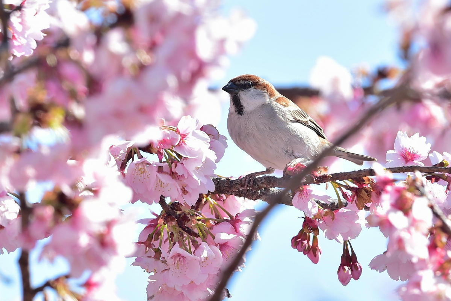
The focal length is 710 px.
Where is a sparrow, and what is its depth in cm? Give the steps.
Location: (275, 125)
Opposite edges: (222, 89), (361, 163)
Size in the image = sqrt((361 - 222)**2 + (163 - 89)**2) = 157 px
True size ~ 12.5 cm
Depth = focal length * true size / size in the image = 710 * 12.5 / 157 = 56.5 cm
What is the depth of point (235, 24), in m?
0.27
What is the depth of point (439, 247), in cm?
30.8
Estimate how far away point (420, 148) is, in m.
0.40
